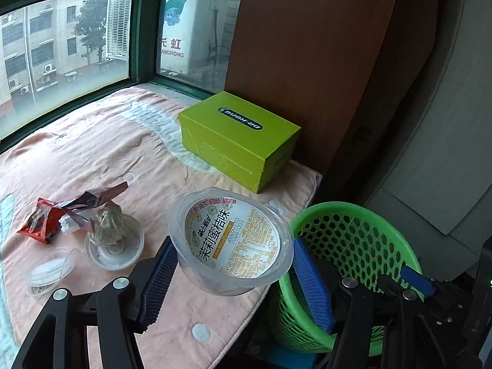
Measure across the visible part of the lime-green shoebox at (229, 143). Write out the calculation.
True span ≈ 16.0 cm
Edge pixels: (214, 167), (255, 104)
Span in the image = √((255 - 214)² + (167 - 104)²) = 75 px
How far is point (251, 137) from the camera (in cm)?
38.0
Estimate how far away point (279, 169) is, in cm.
44.9
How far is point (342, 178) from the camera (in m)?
0.802
